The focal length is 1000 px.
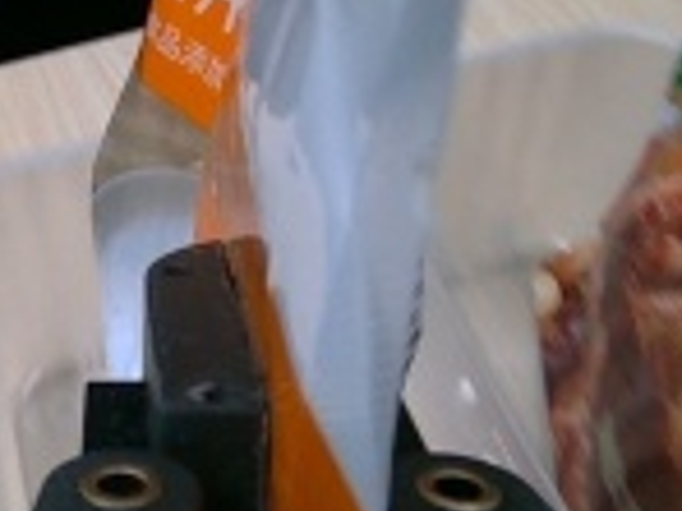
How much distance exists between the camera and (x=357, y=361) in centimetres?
6.8

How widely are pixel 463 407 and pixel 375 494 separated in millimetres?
278

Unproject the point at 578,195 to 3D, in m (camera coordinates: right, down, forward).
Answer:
(0.078, -0.021, 0.367)

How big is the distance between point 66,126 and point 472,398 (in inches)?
7.98

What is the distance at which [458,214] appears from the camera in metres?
0.355

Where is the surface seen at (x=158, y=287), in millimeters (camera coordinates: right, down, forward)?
(-18, 3, 96)

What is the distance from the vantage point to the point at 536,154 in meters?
0.348

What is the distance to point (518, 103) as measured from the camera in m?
0.329

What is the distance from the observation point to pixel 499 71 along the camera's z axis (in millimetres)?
318

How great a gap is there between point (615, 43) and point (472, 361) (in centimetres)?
11.0

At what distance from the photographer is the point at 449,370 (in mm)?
350

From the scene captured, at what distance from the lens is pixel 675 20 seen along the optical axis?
1.570 ft

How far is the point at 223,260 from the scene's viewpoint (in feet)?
0.337

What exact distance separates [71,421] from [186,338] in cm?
25.2

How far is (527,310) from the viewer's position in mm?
364

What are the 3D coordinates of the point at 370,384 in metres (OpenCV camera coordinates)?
(0.002, 0.008, 0.067)

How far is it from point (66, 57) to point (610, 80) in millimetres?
238
